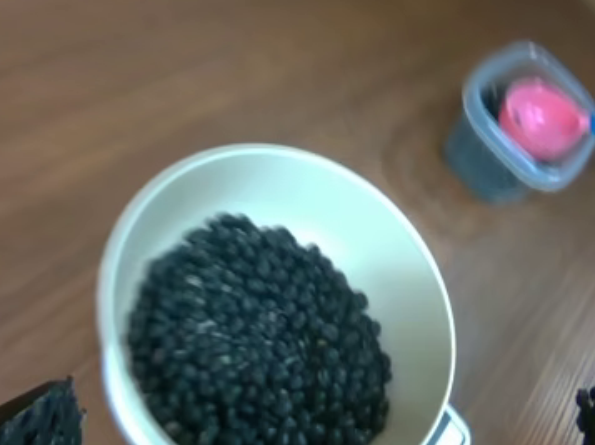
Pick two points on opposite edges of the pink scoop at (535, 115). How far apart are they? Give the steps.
Real size ≈ 8.0 cm
Edges: (506, 92), (574, 146)
Size in pixels = √((574 - 506)² + (146 - 92)²) = 87 px
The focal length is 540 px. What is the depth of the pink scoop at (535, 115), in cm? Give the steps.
Distance = focal length × real size / size in pixels = 540 × 8.0 / 87 = 49.7 cm
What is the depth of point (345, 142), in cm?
45.2
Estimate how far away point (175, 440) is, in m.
0.24
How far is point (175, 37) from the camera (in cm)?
42.3
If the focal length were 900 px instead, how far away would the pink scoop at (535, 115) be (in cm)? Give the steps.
Distance = focal length × real size / size in pixels = 900 × 8.0 / 87 = 82.8 cm
